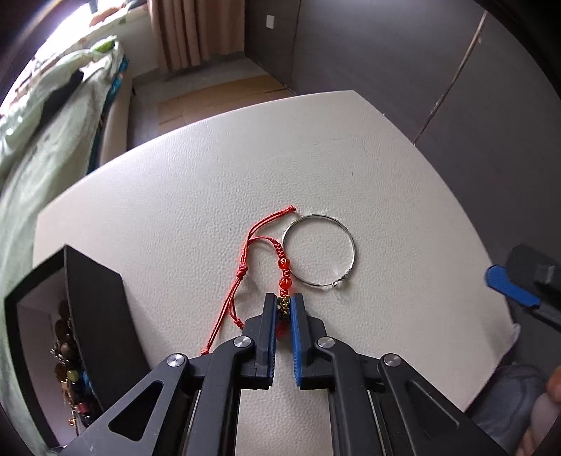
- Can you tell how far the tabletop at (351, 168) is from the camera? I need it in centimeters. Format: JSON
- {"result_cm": 16.7}
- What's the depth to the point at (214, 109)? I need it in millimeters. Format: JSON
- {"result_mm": 832}
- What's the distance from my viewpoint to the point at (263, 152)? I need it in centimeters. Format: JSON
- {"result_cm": 16.7}
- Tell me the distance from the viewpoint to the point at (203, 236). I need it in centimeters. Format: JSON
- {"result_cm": 13.7}
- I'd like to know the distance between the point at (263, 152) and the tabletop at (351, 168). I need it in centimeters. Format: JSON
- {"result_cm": 7.5}
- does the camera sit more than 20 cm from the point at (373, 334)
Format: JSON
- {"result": false}
